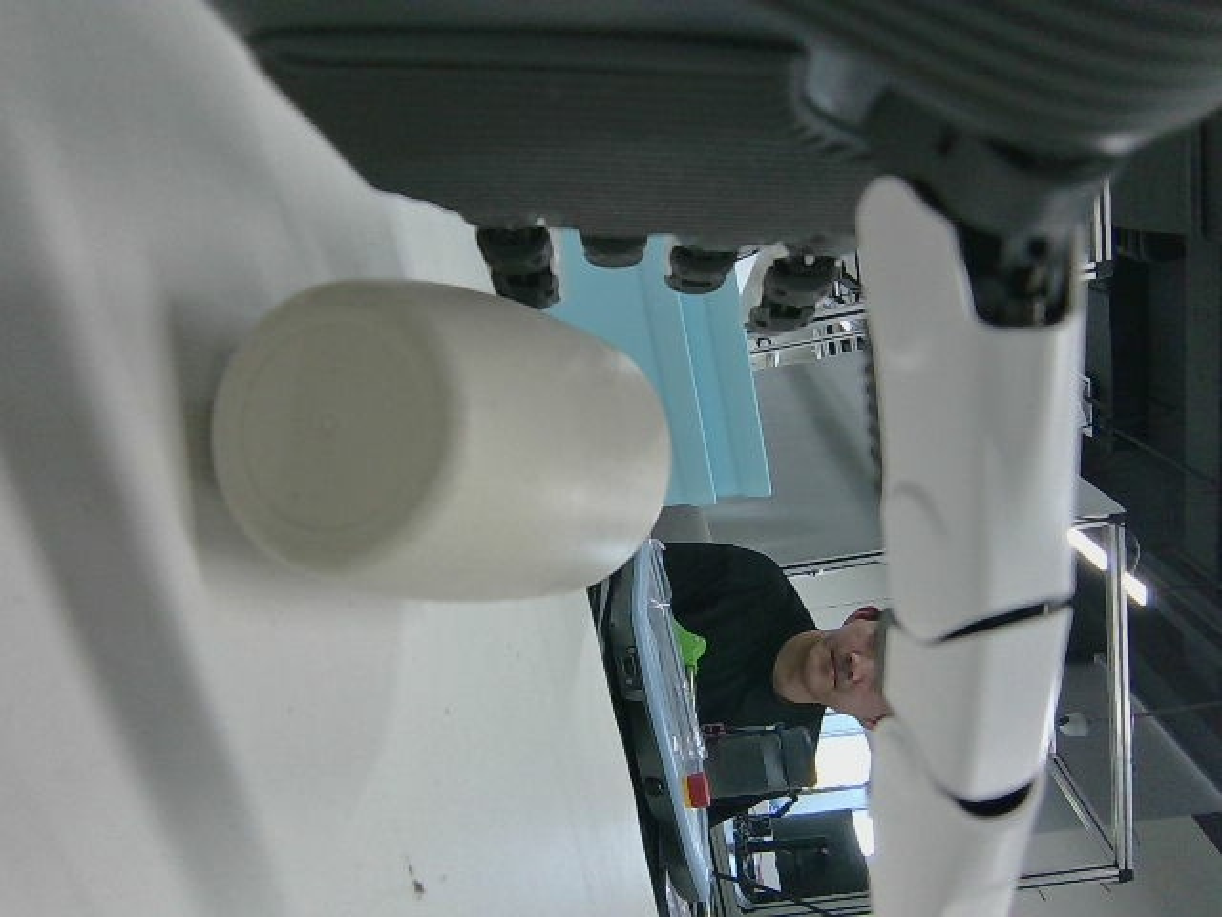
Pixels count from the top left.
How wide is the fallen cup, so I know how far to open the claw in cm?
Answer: around 5.6 cm
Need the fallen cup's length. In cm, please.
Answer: around 9.5 cm
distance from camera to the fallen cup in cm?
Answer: around 13.7 cm
